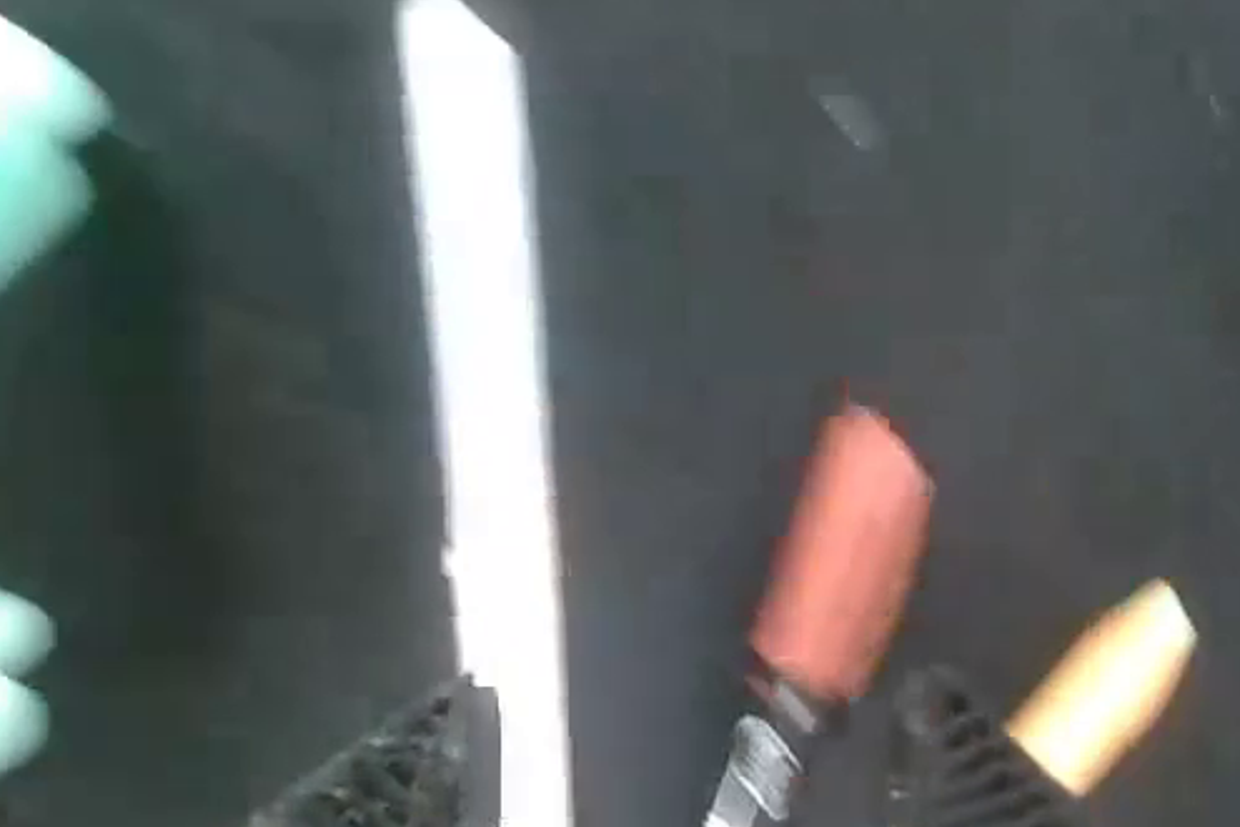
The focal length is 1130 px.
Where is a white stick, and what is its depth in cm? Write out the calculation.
Pixel: (489, 477)
Endpoints: (443, 494), (553, 484)
Apparent span = √((553 - 443)² + (494 - 484)²) = 110 px
Real span ≈ 1.8 cm
Depth = focal length × real span / apparent span = 1130 × 1.8 / 110 = 18.5 cm
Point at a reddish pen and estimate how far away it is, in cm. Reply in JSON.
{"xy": [835, 552], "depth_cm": 18.1}
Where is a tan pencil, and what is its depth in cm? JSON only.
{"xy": [1085, 690], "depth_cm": 19.3}
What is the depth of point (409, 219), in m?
0.176
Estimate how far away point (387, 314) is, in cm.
17.8
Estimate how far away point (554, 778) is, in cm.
19.1
